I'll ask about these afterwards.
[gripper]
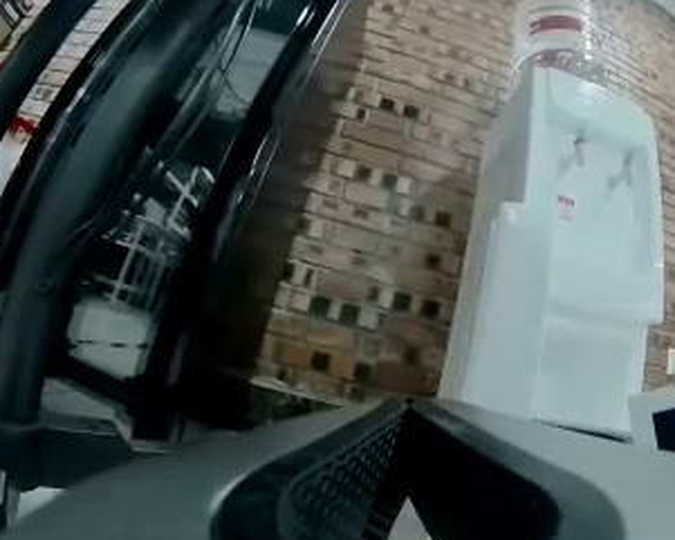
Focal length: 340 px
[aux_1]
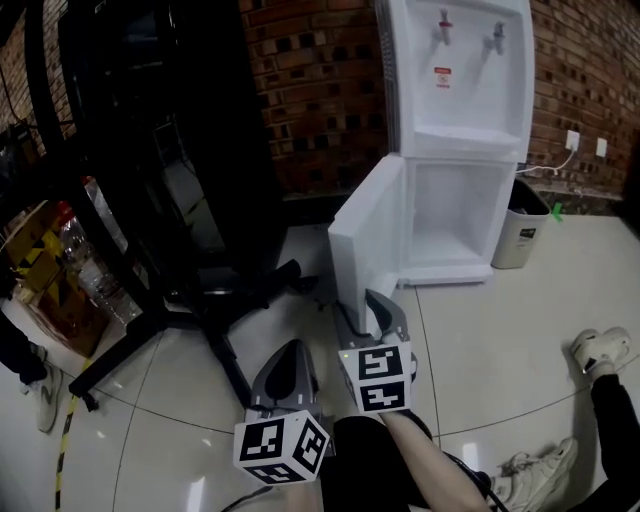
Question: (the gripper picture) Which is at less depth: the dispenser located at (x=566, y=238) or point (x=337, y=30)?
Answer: The dispenser located at (x=566, y=238).

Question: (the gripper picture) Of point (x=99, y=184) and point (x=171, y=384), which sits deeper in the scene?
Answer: Point (x=171, y=384).

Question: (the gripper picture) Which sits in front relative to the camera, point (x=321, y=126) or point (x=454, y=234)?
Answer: Point (x=321, y=126).

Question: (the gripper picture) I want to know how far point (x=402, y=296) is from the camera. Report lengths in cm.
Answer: About 80.7 centimeters.

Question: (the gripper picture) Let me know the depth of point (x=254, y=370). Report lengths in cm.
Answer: About 75.5 centimeters.

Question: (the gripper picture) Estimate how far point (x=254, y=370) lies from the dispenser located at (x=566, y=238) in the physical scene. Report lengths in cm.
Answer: About 67.9 centimeters.

